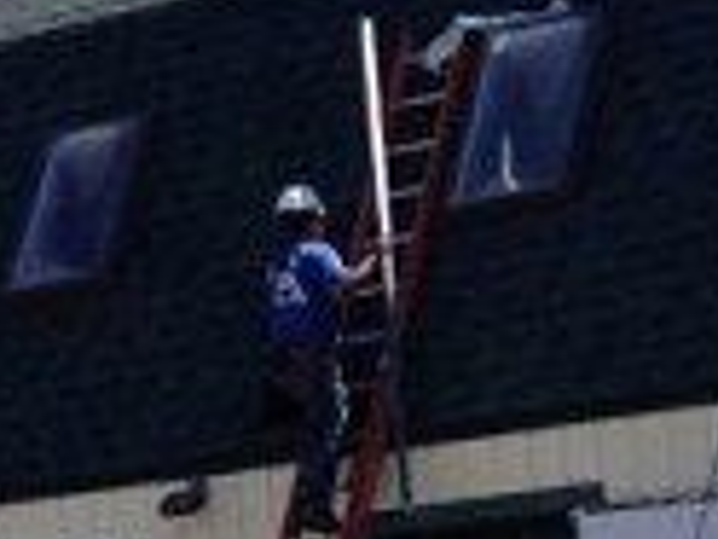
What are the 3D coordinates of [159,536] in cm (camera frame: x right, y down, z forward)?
(-84, 113, 2206)

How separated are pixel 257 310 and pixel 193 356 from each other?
355 mm

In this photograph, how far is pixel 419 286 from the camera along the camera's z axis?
21.4 metres

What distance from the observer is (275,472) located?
70.9ft

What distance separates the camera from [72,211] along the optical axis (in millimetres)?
23425

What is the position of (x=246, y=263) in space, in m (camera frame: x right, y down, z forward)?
(-0.48, -0.03, 22.33)

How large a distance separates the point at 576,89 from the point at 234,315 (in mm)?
1820

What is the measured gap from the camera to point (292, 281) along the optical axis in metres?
20.7

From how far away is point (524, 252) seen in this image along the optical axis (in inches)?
836

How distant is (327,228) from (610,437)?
6.68ft

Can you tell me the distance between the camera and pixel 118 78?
2363 cm

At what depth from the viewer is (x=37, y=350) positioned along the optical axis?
23.0 m

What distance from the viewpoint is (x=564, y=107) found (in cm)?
2152

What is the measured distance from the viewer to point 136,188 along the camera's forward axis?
2316 centimetres

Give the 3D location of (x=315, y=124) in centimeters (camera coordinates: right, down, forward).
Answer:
(-19, -62, 2248)

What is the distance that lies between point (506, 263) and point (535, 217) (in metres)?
0.23
